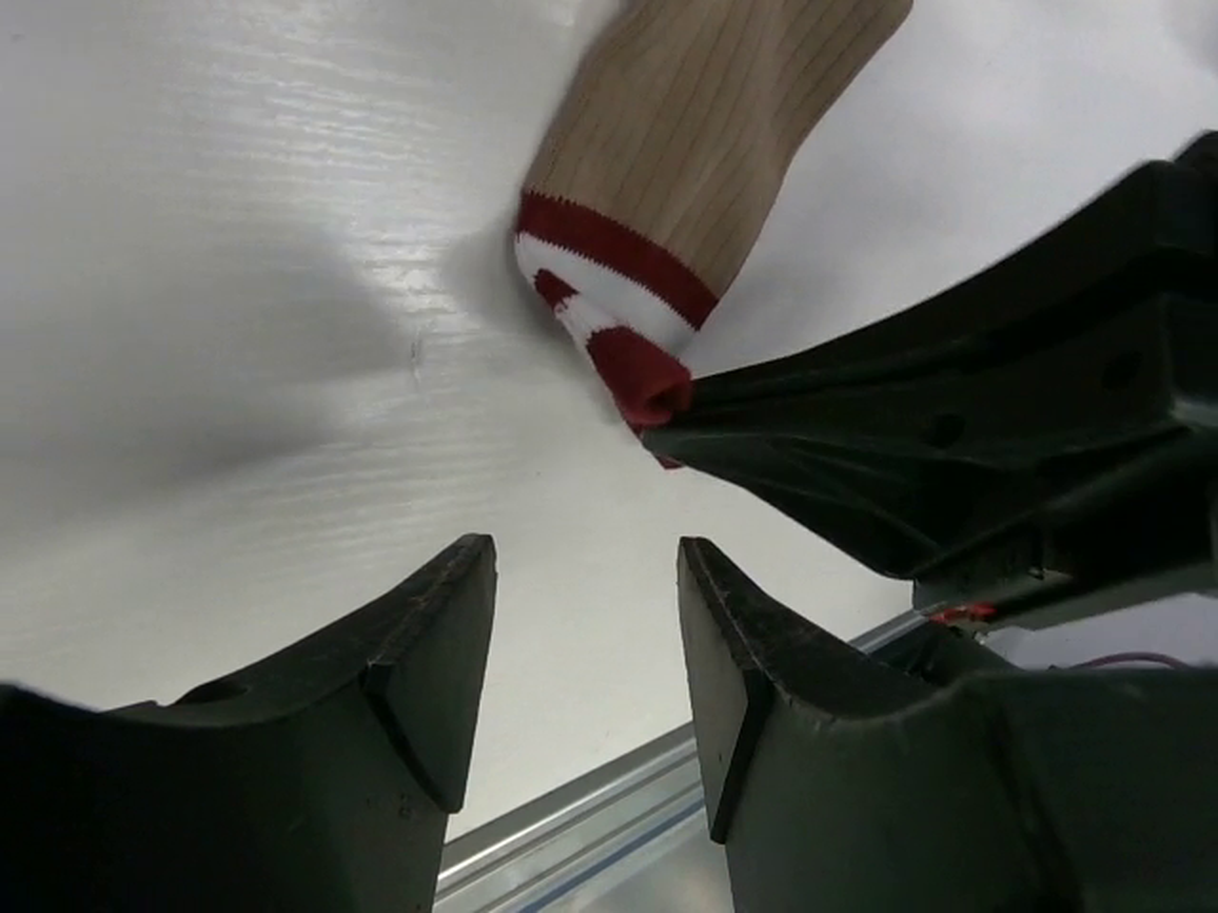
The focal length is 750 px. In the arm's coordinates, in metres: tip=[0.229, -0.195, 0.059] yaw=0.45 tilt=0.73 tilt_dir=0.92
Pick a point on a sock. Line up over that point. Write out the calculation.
Sock: at (695, 99)
Going straight down, the gripper lands at: (456, 441)
Gap right in the picture ≈ 0.072 m
Gap up in the picture ≈ 0.071 m
Picture right, in the arm's axes = (cos(yaw), sin(yaw)) = (cos(0.45), sin(0.45)) = (0.900, 0.435)
Picture up, in the arm's axes = (-sin(yaw), cos(yaw)) = (-0.435, 0.900)
Move = gap right · picture right + gap up · picture up = 0.072 · (0.900, 0.435) + 0.071 · (-0.435, 0.900) = (0.034, 0.095) m
Goal = tip + move = (0.229, -0.195) + (0.034, 0.095) = (0.263, -0.100) m
Distance to move = √(0.034² + 0.095²) = 0.101 m
Already lined up (within 0.02 m)? 0.101 ≥ 0.02, so no
